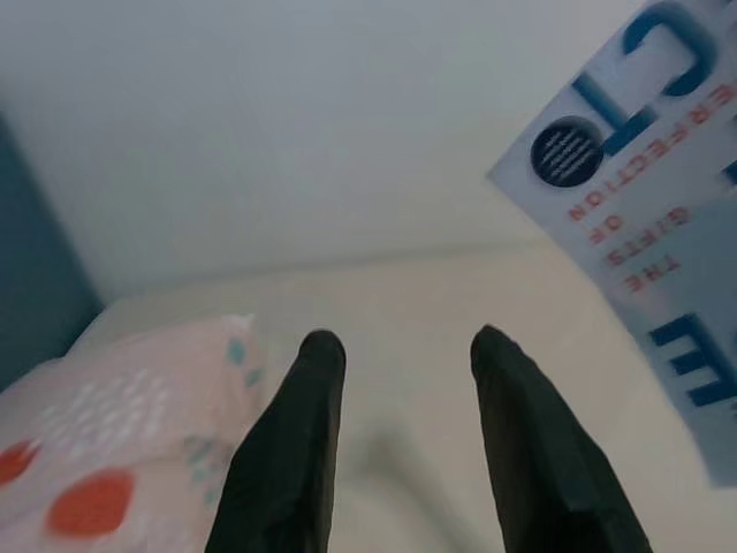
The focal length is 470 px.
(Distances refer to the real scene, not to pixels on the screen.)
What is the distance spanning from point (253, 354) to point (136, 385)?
17.1cm

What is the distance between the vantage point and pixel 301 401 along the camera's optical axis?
76 mm

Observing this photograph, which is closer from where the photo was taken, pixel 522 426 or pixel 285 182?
pixel 522 426

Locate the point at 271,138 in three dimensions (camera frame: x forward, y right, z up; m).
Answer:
(0.820, -0.177, 0.239)

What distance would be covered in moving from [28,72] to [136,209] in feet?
0.883

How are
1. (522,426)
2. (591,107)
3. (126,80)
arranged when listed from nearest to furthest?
(522,426) → (591,107) → (126,80)

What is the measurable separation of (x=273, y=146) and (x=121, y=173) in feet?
0.909

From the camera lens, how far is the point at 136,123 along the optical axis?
2.644 ft

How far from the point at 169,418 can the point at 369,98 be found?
58.2 centimetres

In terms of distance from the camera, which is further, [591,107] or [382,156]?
[382,156]

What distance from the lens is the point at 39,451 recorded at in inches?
17.10

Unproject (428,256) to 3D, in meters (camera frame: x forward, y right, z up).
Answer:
(0.896, 0.106, 0.038)

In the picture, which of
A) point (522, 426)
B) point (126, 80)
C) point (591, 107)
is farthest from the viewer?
point (126, 80)

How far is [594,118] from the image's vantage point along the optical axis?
0.709ft

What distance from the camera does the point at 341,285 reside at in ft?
2.787

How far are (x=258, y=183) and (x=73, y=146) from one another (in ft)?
1.060

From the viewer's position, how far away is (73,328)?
844 millimetres

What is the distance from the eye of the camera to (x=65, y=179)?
83.3 centimetres

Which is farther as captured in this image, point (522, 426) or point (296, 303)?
point (296, 303)

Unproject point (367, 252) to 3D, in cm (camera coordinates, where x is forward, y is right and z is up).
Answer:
(91.2, -1.0, 4.5)

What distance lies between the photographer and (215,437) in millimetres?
488

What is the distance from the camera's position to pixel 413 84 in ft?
2.573

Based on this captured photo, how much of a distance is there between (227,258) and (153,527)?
22.95 inches
